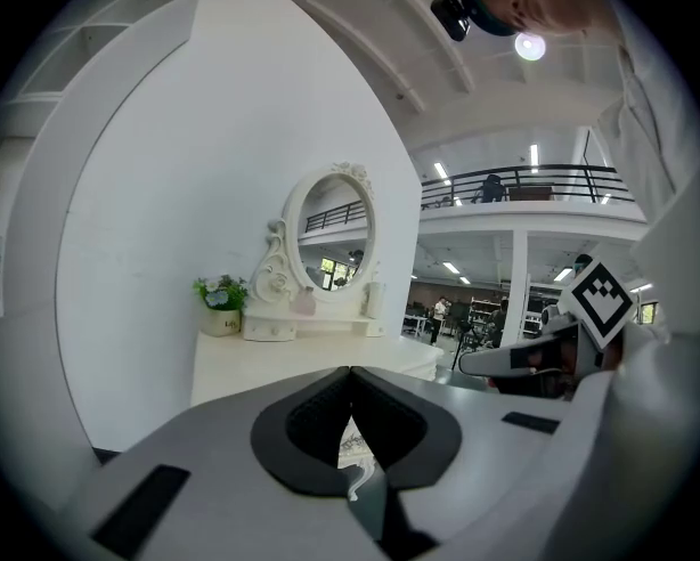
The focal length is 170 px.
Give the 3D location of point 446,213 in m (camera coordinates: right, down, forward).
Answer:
(1.739, -1.214, 2.760)

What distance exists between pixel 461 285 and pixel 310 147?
21.422 ft

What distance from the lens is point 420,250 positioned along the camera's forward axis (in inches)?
179.66

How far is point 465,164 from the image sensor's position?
323.9 cm

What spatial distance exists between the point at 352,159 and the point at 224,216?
0.699 m

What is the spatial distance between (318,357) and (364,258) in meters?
0.616

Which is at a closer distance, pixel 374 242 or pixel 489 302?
pixel 374 242

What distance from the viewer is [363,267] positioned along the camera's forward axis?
935mm

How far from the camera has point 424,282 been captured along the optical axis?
18.220 feet

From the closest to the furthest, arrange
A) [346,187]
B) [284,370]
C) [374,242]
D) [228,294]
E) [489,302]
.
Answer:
[284,370]
[228,294]
[346,187]
[374,242]
[489,302]

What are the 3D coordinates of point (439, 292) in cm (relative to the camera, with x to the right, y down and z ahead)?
(313.6, 41.7, 560.8)

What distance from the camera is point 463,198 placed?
2.859 metres

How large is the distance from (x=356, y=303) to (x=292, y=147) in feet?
2.617

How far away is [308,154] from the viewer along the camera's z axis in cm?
65.2

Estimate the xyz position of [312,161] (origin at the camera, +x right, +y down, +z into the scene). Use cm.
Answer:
(-16.6, -53.3, 67.1)

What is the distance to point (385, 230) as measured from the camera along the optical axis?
1.022 meters

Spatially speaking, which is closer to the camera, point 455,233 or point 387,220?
point 387,220

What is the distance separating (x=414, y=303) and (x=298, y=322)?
5364 millimetres

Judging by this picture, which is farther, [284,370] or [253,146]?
[253,146]

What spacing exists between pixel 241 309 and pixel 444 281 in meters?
6.133

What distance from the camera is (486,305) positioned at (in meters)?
5.143

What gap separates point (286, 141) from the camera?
57.9 cm

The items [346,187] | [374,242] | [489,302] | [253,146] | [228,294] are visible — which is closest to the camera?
[228,294]
